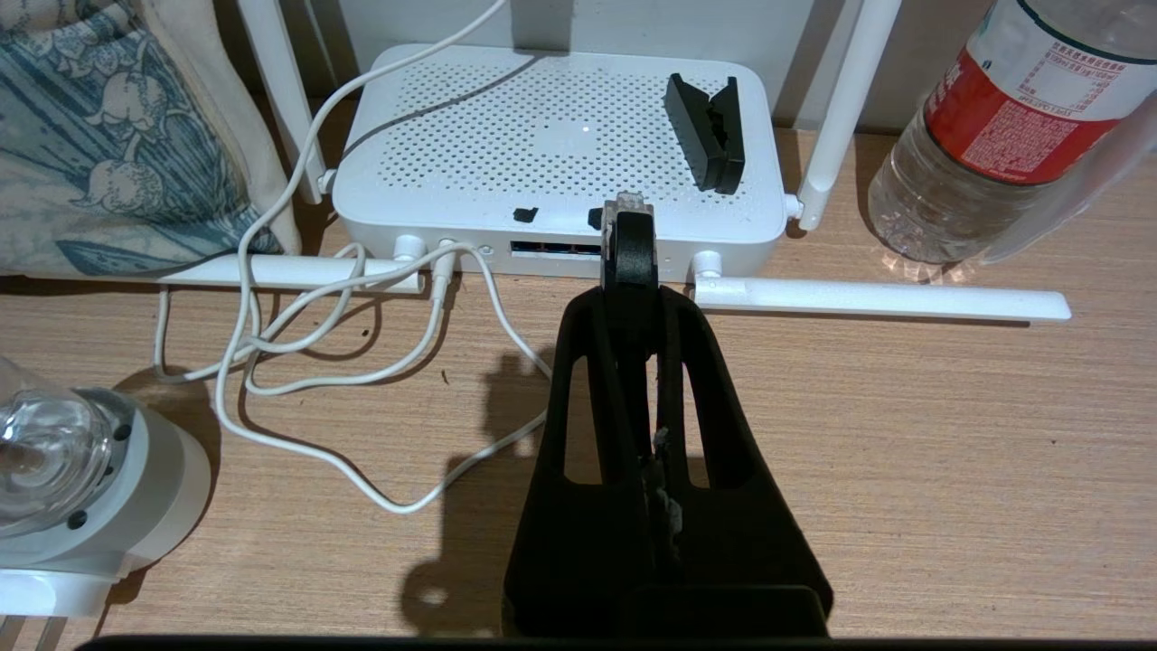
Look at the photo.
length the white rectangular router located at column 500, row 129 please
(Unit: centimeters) 19.7
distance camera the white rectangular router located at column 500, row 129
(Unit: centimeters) 27.3
